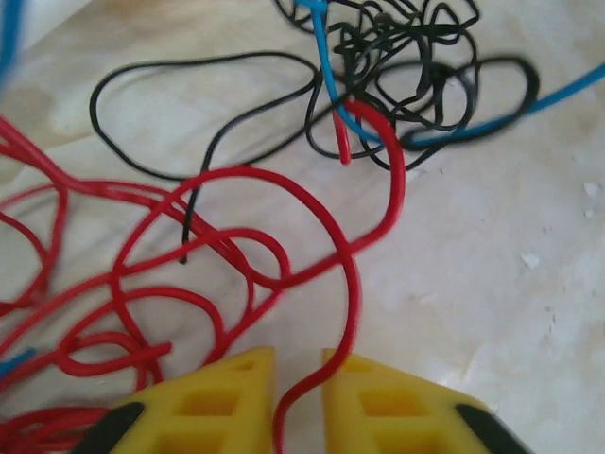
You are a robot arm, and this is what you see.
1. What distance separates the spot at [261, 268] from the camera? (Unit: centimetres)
Approx. 11.2 centimetres
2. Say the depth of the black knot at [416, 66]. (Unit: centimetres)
Approx. 14.9 centimetres
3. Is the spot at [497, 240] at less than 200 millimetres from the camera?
Yes
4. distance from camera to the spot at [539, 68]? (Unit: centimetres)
Approx. 16.4 centimetres
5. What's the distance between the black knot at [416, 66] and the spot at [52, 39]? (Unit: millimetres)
Approx. 131 millimetres
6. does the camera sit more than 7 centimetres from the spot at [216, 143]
Yes
